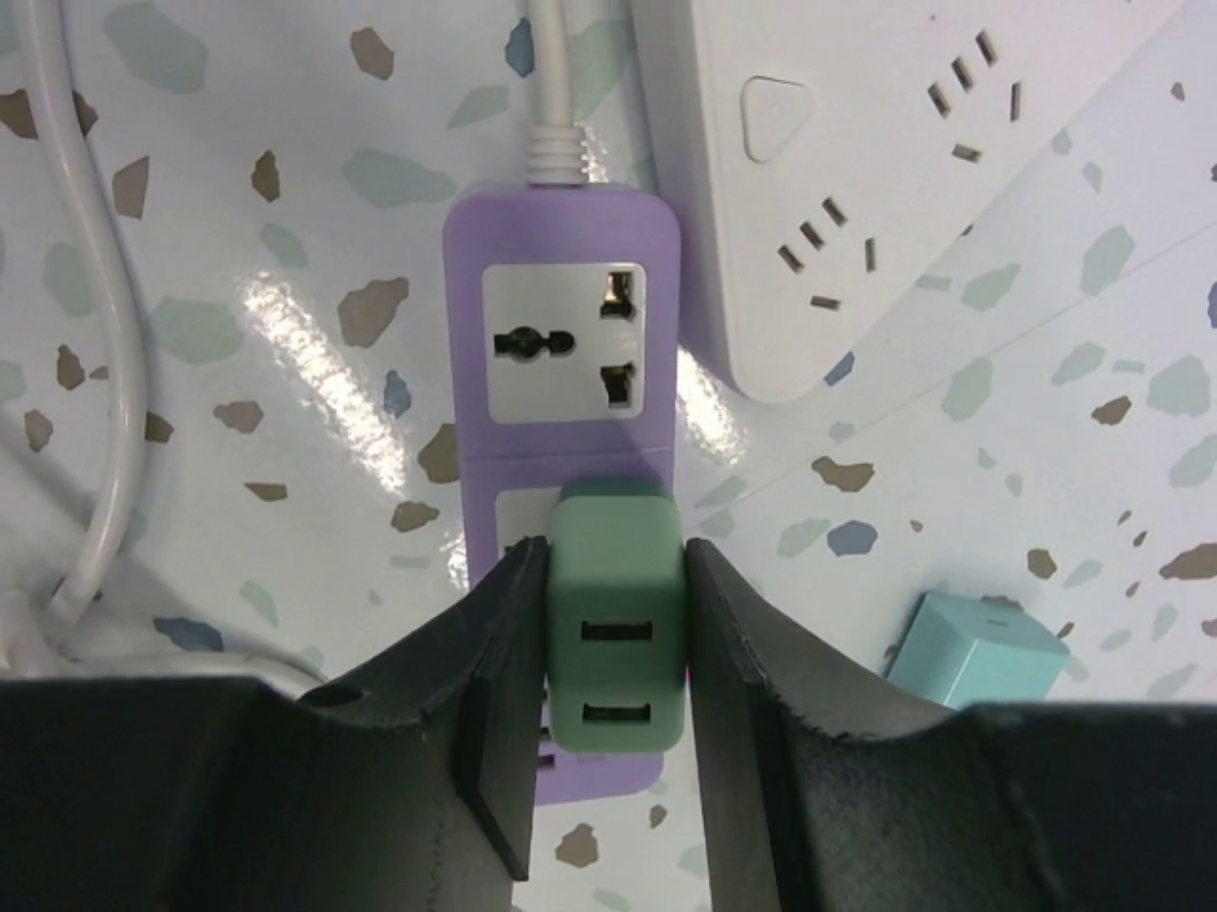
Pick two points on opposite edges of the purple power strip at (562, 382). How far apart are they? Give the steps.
Physical size ~ 4.8 cm
Edges: (455, 382), (674, 382)
Size in the image = 674 - 455 = 219 px
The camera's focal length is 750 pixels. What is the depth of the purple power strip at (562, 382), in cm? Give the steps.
Distance = focal length * physical size / size in the image = 750 * 4.8 / 219 = 16.4 cm
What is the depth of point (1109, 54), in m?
0.15
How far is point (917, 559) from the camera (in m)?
0.23
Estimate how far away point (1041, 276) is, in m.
0.20
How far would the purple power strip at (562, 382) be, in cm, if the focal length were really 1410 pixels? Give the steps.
Distance = focal length * physical size / size in the image = 1410 * 4.8 / 219 = 30.9 cm
